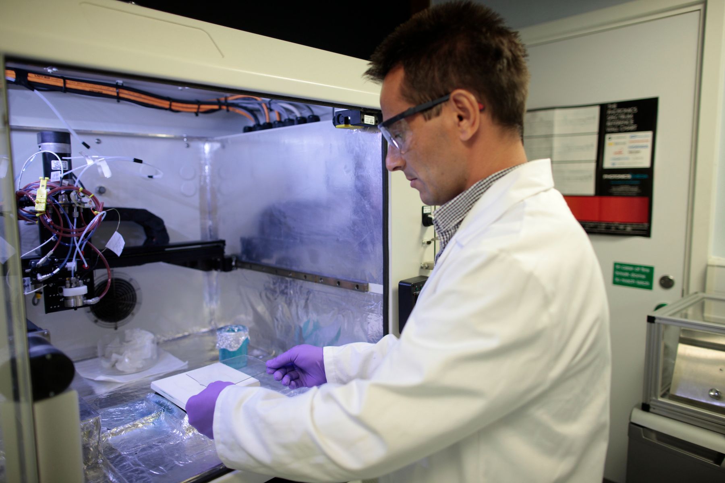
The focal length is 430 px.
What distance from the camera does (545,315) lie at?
60cm

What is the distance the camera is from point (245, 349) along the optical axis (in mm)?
1522

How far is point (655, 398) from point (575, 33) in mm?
1480

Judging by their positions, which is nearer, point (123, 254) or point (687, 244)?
point (123, 254)

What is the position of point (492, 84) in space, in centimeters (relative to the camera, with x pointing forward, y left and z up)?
(74, -22, 27)

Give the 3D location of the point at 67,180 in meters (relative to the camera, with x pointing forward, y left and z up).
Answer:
(1.22, 0.83, 0.17)

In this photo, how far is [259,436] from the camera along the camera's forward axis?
0.68m

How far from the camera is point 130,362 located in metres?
1.39

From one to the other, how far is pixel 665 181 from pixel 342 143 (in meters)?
1.35

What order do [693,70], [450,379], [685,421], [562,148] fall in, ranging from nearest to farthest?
[450,379]
[685,421]
[693,70]
[562,148]

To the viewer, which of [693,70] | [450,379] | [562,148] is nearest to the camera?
[450,379]

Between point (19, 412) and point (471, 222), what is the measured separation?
770mm

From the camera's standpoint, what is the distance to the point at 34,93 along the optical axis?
4.09ft

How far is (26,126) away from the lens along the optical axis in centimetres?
127

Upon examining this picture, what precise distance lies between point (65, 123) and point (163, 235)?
17.5 inches

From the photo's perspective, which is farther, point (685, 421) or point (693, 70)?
point (693, 70)

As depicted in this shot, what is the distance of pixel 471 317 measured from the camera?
60cm

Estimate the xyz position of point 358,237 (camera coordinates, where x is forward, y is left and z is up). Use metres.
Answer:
(1.31, 0.01, 0.01)

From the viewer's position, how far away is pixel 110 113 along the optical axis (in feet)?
4.76

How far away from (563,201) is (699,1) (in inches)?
57.7

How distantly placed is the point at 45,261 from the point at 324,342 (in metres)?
0.81

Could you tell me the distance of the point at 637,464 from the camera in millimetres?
1411

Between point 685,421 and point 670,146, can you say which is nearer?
point 685,421
